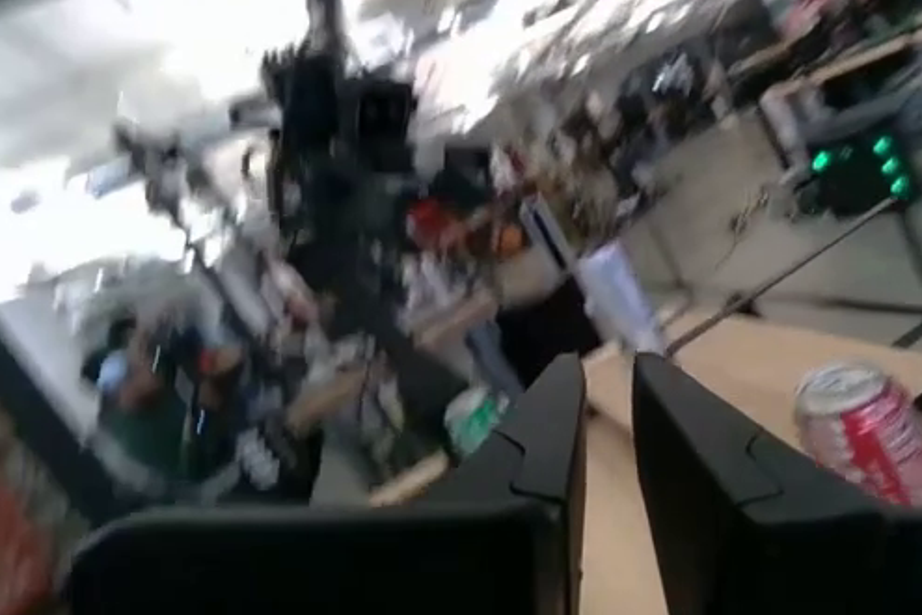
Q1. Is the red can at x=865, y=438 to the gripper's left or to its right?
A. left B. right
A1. B

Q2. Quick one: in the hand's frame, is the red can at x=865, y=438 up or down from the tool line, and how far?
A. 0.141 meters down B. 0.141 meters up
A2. A

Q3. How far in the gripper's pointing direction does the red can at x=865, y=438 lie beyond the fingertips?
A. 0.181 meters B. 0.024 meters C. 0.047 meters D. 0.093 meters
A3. A

